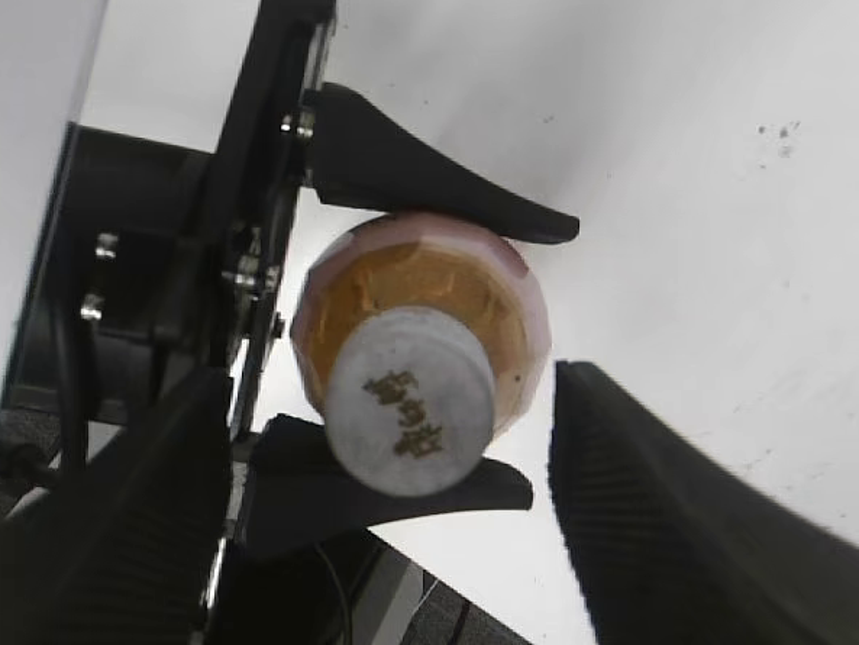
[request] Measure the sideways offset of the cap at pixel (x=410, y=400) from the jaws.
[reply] 3 mm right
